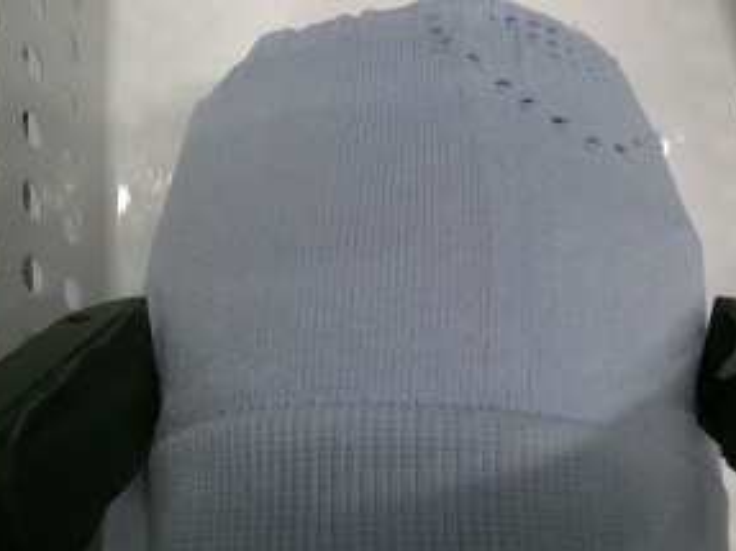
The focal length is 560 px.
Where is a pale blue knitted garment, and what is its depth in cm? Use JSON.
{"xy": [434, 454], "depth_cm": 6.3}
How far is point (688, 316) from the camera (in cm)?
8.6
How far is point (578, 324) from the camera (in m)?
0.073
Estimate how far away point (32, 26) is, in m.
0.113
